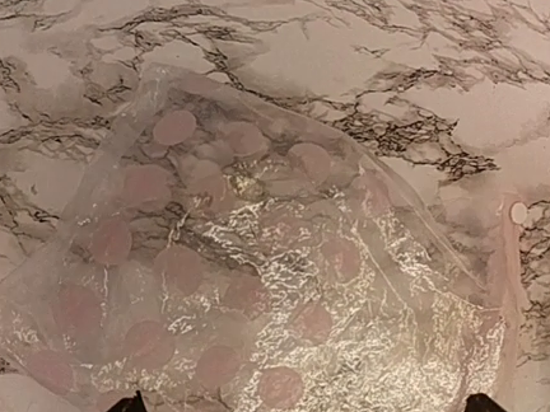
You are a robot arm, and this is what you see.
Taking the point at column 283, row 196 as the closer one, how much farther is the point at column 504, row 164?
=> roughly 2.1 inches
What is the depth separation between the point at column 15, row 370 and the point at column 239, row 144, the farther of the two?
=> roughly 3.1 inches
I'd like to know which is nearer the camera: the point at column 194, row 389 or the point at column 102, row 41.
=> the point at column 194, row 389
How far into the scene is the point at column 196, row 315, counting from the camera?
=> roughly 10.4 inches
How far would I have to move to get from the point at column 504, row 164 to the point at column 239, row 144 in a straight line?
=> roughly 9.4 inches
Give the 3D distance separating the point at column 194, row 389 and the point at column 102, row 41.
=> roughly 10.6 inches
